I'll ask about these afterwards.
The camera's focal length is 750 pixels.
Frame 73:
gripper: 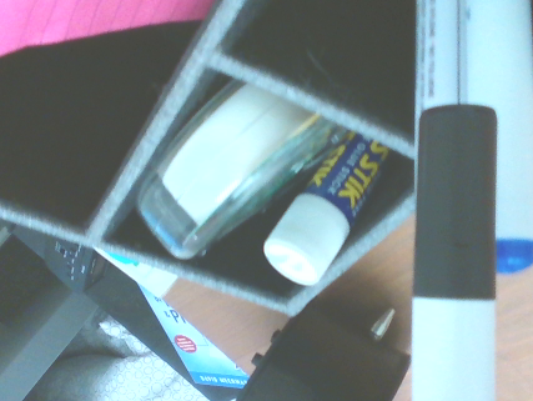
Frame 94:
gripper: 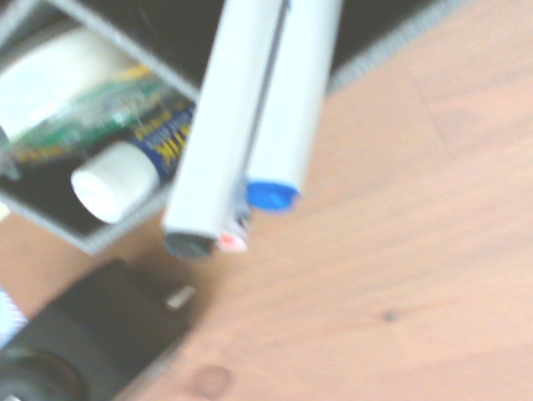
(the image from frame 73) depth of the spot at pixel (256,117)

The depth is 20.6 cm.

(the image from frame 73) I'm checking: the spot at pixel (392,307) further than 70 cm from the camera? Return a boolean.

false

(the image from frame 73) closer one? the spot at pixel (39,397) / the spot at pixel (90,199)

The spot at pixel (90,199) is closest.

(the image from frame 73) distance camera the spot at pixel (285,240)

I'd estimate 23.3 cm.

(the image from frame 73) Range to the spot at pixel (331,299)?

Looks like 34.7 cm.

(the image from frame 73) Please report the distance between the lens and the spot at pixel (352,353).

Approximately 30.7 cm.

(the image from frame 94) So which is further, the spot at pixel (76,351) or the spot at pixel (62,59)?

The spot at pixel (76,351), I'd say.

